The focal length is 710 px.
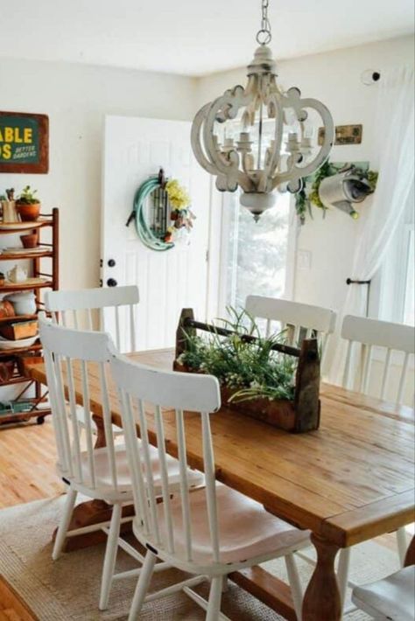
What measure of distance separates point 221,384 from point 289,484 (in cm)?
68

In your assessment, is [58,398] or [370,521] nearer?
[370,521]

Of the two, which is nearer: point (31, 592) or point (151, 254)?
point (31, 592)

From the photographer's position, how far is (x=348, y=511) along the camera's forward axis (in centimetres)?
172

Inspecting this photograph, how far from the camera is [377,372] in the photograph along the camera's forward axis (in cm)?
414

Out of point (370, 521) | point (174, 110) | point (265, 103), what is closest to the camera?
point (370, 521)

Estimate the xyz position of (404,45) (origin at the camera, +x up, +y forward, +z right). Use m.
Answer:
(1.45, 3.88, 1.07)

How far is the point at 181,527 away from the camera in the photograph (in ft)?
7.09

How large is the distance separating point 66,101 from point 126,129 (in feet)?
1.46

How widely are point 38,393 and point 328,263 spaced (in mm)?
2096

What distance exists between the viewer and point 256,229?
5.21 metres

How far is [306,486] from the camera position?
1846 millimetres

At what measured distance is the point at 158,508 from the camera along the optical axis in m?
2.39

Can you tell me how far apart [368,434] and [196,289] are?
3347mm

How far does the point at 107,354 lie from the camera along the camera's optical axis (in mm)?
2248

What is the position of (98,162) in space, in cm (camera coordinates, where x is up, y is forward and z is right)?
(106, 508, -78)

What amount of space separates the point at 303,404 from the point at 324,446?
15 centimetres

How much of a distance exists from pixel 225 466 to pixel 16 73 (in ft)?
11.9

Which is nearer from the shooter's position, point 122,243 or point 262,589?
point 262,589

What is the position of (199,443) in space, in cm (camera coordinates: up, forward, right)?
(-40, 212, -2)

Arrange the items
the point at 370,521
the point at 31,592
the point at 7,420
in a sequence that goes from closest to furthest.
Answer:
the point at 370,521 < the point at 31,592 < the point at 7,420

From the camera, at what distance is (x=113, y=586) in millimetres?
2760

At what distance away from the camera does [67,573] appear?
285 centimetres
